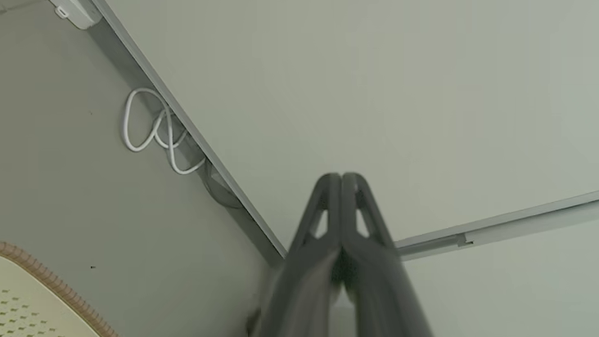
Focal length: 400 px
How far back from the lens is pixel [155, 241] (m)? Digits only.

0.749

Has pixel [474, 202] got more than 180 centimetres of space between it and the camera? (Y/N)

N

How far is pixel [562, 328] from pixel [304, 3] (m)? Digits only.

1.036

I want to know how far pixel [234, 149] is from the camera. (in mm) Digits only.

830

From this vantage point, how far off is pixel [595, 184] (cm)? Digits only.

73.1

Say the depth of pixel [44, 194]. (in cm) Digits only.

59.4

